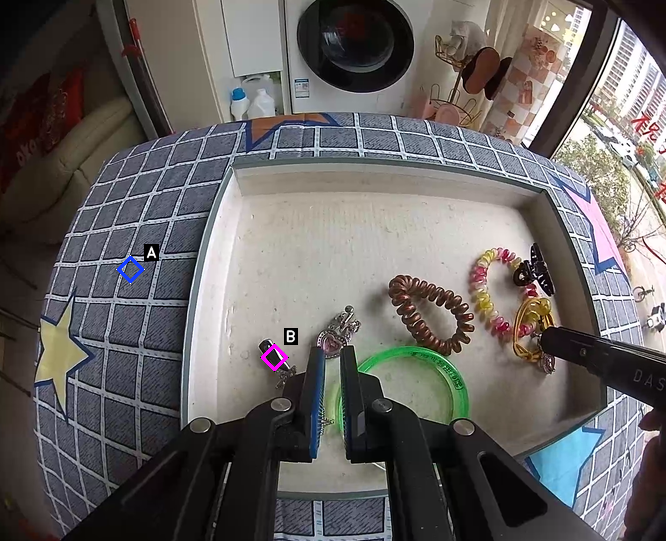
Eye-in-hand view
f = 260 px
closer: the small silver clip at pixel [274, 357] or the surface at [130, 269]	the small silver clip at pixel [274, 357]
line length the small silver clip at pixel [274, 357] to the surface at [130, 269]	0.156m
